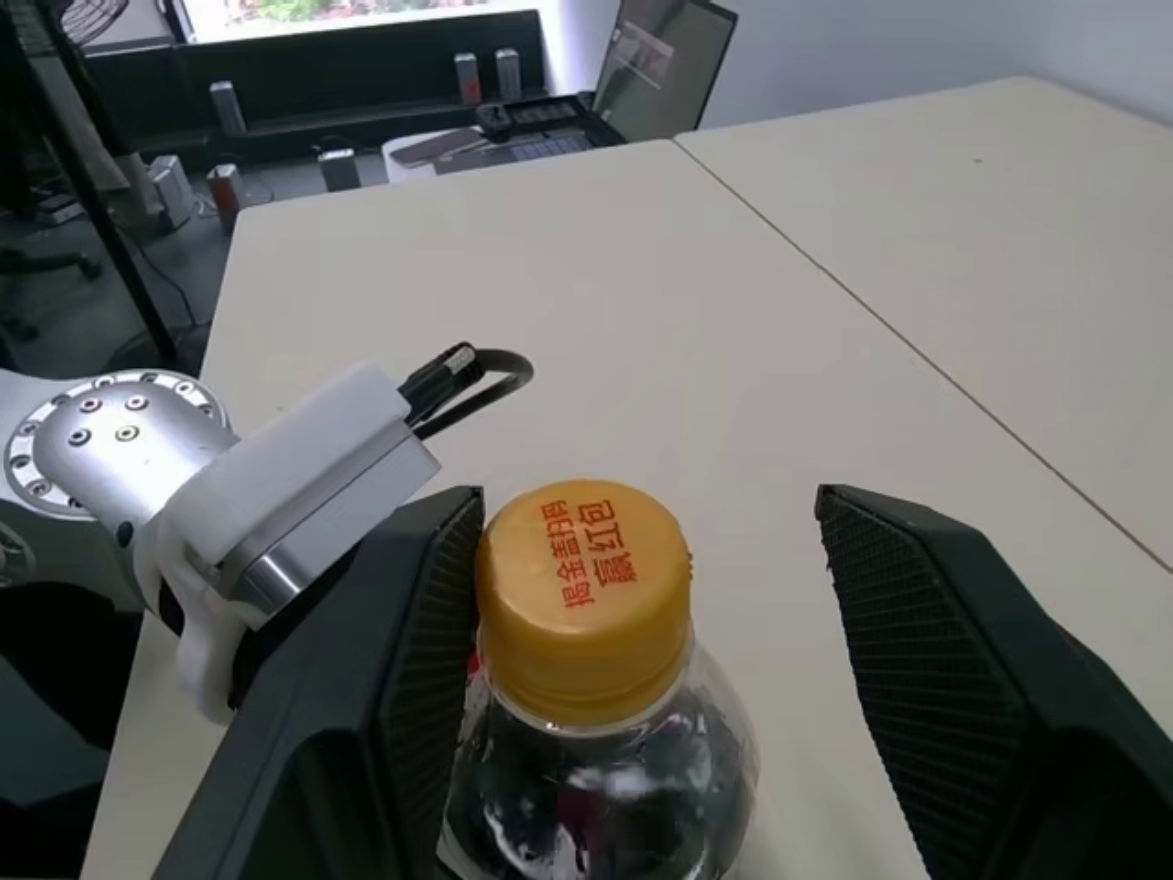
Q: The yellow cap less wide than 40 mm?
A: Yes
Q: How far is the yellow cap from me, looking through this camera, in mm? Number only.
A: 90
